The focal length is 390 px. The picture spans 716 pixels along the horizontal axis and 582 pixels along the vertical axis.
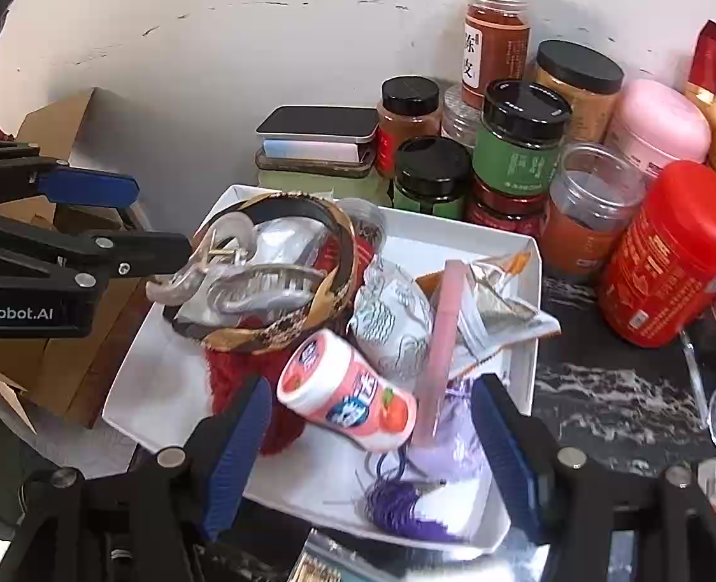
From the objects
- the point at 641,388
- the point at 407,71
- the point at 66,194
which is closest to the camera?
the point at 66,194

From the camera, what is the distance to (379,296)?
25.7 centimetres

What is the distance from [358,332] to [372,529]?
136 mm

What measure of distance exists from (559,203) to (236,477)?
0.315 metres

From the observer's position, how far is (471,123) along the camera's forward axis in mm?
331

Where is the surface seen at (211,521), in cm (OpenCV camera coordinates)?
(-3.2, 5.0, 7.0)

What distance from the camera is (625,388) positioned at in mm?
280

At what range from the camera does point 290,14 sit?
13.70 inches

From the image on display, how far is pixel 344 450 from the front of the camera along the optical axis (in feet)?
0.907

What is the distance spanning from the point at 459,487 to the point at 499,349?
0.359 ft

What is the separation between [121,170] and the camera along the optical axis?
65.3cm

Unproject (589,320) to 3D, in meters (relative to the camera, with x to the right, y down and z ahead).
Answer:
(0.217, 0.029, 0.321)

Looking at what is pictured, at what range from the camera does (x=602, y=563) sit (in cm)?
4.5

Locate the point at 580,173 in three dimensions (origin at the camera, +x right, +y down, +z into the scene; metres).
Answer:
(0.187, -0.098, 0.280)

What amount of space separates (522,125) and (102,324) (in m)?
0.652

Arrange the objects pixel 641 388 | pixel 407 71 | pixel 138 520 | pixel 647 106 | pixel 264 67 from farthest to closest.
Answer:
pixel 264 67, pixel 407 71, pixel 641 388, pixel 647 106, pixel 138 520

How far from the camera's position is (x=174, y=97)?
18.85 inches

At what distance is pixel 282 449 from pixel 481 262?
201mm

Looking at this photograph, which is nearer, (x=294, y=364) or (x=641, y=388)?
(x=294, y=364)

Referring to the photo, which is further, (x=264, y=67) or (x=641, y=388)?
(x=264, y=67)

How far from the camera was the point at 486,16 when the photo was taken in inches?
10.05

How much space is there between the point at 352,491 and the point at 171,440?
15.7cm

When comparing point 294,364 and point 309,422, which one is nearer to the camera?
point 294,364
